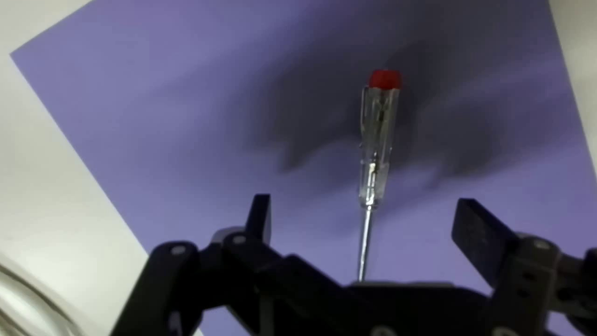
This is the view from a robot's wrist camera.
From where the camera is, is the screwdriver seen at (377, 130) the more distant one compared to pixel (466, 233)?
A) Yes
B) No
A

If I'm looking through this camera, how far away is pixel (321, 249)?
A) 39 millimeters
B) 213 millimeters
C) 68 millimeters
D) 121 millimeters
B

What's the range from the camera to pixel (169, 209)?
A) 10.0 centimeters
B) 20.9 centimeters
B

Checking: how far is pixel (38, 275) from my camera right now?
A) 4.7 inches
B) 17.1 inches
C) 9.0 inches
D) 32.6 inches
C

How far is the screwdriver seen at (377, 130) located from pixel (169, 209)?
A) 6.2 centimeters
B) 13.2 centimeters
B

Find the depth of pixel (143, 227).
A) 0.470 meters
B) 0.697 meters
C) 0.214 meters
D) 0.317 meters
C

